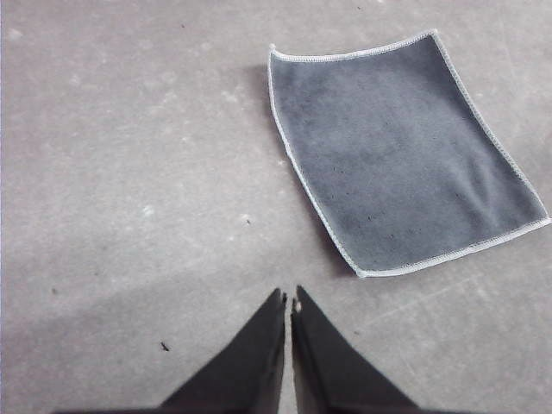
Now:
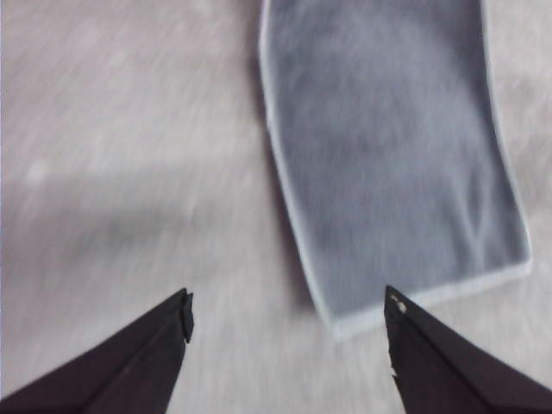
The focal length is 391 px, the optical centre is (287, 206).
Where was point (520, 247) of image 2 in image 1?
[533, 210]
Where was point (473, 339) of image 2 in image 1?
[508, 288]
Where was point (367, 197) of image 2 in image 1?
[377, 190]
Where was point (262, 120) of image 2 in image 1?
[285, 156]
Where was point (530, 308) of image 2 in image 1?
out of view
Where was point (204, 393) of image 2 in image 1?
hidden
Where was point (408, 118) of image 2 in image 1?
[399, 132]
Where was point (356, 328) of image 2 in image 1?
[390, 285]
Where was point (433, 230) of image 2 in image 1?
[442, 206]
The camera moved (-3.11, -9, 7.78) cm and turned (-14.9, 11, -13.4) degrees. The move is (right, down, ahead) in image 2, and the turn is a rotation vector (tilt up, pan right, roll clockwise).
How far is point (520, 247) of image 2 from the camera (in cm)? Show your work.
Match in image 1: (533, 210)
Lens distortion: small
Without the rotation = (533, 210) rotated by (14.9, -11, 13.4) degrees = (446, 156)
Shift in y = 156 - 247 = -91 px
Pixels from centre = 156 - 206 = -50 px
Depth = (focal length * move down - pixels from centre * move ahead) / shift = (391 * (-9) - (-50) * 7.78) / (-91) = (-3519 - (-389)) / (-91) = -3130 / (-91) = 34.4 cm
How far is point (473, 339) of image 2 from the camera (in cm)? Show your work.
Match in image 1: (508, 288)
Lens distortion: small
Without the rotation = (508, 288) rotated by (14.9, -11, 13.4) degrees = (402, 219)
Shift in y = 219 - 339 = -120 px
Pixels from centre = 219 - 206 = 13 px
Depth = (focal length * move down - pixels from centre * move ahead) / shift = (391 * (-9) - 13 * 7.78) / (-120) = (-3519 - 101.14) / (-120) = -3620.14 / (-120) = 30.2 cm
